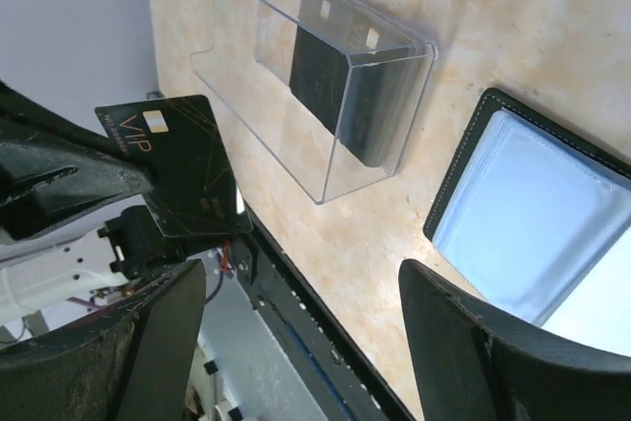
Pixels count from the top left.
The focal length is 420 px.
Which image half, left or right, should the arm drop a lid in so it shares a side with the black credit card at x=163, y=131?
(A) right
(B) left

B

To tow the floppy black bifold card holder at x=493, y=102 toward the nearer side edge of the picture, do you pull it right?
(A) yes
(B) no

A

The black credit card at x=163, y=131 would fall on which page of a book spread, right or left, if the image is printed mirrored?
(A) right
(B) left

A

